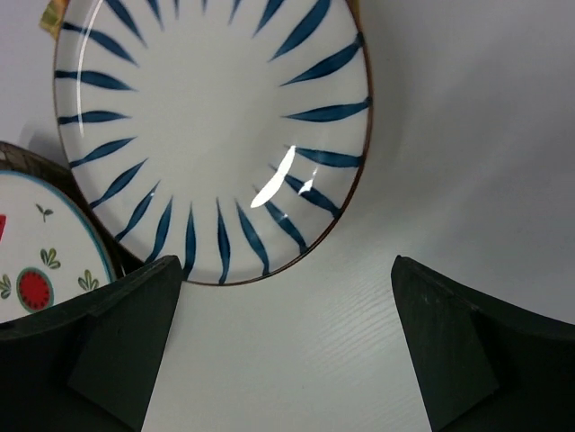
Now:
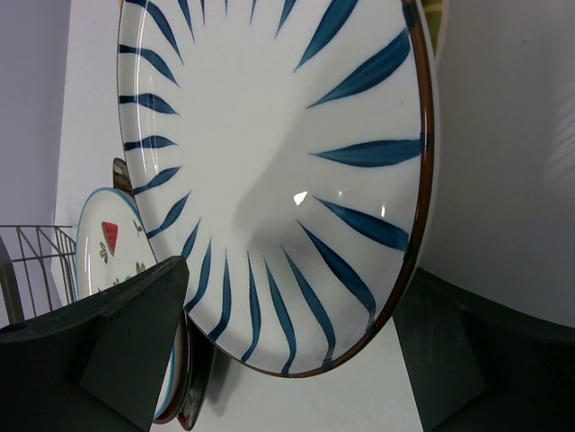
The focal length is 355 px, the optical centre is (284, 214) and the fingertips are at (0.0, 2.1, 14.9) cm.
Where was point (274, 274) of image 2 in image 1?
[245, 210]
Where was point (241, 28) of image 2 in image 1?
[219, 28]
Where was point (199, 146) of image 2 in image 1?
[160, 117]
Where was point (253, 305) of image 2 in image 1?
[222, 241]
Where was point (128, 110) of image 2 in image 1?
[65, 85]
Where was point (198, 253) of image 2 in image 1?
[154, 212]
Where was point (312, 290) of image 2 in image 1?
[281, 212]
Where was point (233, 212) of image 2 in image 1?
[200, 168]
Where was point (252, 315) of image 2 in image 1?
[221, 249]
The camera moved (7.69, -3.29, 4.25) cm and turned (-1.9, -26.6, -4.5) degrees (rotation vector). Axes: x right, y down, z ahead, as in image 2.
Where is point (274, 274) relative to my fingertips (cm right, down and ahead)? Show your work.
Match in image 1: (245, 210)
Lens distortion: small
With the camera's turn undone = (245, 210) rotated by (1.9, 26.6, 4.5) degrees = (416, 201)
Shift in x = 416 − 274 = 142 px
Pixels from centre = 416 − 284 = 132 px
Depth = (focal length × move right − pixels from centre × move ahead) / shift = (355 × 7.69 − 132 × 4.25) / 142 = (2729.95 − 561) / 142 = 2168.95 / 142 = 15.3 cm
Right of the camera = (x − centre x) × depth / focal length = (274 − 284) × 15.3 / 355 = -0.4 cm
Down from the camera = (y − centre y) × depth / focal length = (274 − 214) × 15.3 / 355 = 2.6 cm
Offset = (right, down, depth) − fingertips = (-0.4, 2.6, 15.3) − (0.0, 2.1, 14.9) = (-0.4, 0.5, 0.4) cm
Between the fingers? yes
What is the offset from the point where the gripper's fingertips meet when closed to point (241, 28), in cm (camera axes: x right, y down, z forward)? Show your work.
Match in image 1: (219, 28)
Lens distortion: small
With the camera's turn undone = (219, 28) rotated by (1.9, 26.6, 4.5) degrees = (404, 8)
Shift in x = 404 − 241 = 163 px
Pixels from centre = 404 − 284 = 120 px
Depth = (focal length × move right − pixels from centre × move ahead) / shift = (355 × 7.69 − 120 × 4.25) / 163 = (2729.95 − 510) / 163 = 2219.95 / 163 = 13.6 cm
Right of the camera = (x − centre x) × depth / focal length = (241 − 284) × 13.6 / 355 = -1.6 cm
Down from the camera = (y − centre y) × depth / focal length = (28 − 214) × 13.6 / 355 = -7.1 cm
Offset = (right, down, depth) − fingertips = (-1.6, -7.1, 13.6) − (0.0, 2.1, 14.9) = (-1.6, -9.2, -1.3) cm
Between the fingers? no
